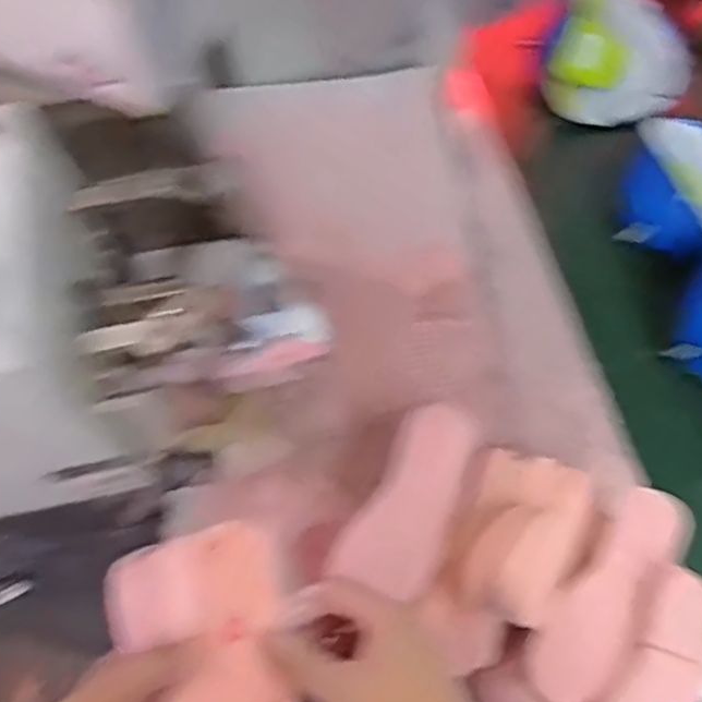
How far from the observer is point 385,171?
0.733 m

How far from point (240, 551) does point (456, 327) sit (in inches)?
12.33

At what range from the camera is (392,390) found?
64.7cm

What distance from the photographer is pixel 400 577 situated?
51.7cm

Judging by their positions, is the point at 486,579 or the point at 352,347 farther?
the point at 352,347

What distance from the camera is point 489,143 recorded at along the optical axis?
776mm

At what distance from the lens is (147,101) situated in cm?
47.4

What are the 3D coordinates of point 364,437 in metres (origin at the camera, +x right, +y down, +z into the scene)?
(0.013, 0.074, 0.641)

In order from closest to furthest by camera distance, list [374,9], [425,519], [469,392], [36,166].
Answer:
1. [36,166]
2. [425,519]
3. [469,392]
4. [374,9]

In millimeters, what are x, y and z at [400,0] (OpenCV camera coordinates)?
(49, -327, 730)

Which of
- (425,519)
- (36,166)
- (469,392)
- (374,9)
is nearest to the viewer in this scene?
(36,166)

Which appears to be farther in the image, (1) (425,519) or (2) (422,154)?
(2) (422,154)

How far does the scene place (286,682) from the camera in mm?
405

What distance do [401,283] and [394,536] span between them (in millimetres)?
245

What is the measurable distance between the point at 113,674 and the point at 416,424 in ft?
0.855

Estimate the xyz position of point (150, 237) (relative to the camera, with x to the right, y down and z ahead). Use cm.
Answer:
(-14.6, -8.3, 58.7)

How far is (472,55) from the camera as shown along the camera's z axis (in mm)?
801

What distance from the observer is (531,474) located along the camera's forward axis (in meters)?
0.570

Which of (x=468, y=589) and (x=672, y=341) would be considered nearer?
(x=468, y=589)

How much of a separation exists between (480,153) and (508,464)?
34.1 cm

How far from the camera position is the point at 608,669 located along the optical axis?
477 mm

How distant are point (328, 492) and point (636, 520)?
0.247m

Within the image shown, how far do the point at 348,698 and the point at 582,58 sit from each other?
2.258ft
